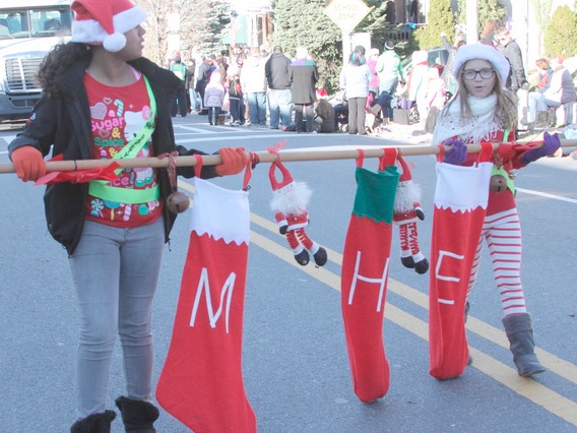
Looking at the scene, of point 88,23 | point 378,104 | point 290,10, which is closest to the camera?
point 88,23

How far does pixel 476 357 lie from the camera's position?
5693mm

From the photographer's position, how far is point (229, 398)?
13.9ft

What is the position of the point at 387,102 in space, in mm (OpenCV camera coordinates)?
(2230, -2578, 22901)

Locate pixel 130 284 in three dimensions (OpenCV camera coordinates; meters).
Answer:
(-0.66, 0.28, 4.20)

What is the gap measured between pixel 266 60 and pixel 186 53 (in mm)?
41470

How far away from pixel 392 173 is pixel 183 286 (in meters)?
1.19

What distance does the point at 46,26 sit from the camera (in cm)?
2555

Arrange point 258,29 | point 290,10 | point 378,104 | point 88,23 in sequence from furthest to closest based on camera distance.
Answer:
1. point 258,29
2. point 290,10
3. point 378,104
4. point 88,23

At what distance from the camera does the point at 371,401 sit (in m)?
4.94

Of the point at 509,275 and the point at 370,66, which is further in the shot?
the point at 370,66

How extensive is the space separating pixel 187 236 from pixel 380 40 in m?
38.0

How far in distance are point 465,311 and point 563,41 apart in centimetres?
3104

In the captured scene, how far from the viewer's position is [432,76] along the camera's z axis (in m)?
20.5

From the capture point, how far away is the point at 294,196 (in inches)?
179

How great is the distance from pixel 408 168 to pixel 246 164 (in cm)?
96

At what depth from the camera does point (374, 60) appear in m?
23.4

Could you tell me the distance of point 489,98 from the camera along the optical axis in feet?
17.5

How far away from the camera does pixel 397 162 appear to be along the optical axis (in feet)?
16.5

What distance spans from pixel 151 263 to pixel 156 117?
2.01 ft

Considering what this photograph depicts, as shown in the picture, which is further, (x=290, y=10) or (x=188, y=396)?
(x=290, y=10)

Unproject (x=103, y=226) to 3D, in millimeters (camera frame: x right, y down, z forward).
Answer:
(-745, 39, 4049)
